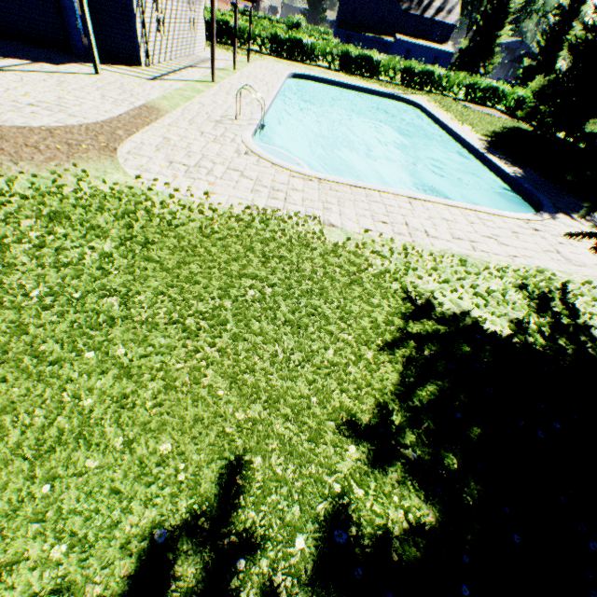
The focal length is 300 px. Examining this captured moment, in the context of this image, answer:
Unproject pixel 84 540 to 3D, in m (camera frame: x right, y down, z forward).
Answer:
(-1.46, 1.66, 2.04)

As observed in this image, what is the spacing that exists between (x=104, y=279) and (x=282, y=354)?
8.14 ft

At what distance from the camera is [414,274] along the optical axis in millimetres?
5266

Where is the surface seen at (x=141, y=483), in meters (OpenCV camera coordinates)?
(-1.24, 1.46, 2.36)

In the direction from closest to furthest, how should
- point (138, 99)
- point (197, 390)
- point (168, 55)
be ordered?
point (197, 390) → point (138, 99) → point (168, 55)

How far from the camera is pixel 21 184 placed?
5121 millimetres

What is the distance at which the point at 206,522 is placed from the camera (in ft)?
7.48

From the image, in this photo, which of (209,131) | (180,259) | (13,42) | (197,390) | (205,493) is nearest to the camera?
(205,493)

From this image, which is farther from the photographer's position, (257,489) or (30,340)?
(30,340)

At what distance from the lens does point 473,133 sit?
1678 cm

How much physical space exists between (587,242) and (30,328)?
1166 cm

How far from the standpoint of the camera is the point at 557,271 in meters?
6.37

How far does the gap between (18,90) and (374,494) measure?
12963mm

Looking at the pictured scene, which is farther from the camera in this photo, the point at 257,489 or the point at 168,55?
the point at 168,55

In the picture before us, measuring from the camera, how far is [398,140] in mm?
23797

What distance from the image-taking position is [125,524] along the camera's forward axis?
213 cm

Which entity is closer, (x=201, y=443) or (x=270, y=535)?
(x=270, y=535)

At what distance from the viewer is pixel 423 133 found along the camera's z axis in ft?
66.9

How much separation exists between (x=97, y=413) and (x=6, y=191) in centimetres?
455

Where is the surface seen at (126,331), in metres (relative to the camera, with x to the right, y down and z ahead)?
(-1.89, 0.36, 3.28)

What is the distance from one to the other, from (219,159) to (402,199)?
188 inches

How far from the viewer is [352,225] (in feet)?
20.4

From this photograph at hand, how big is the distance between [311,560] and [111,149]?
8.22 metres
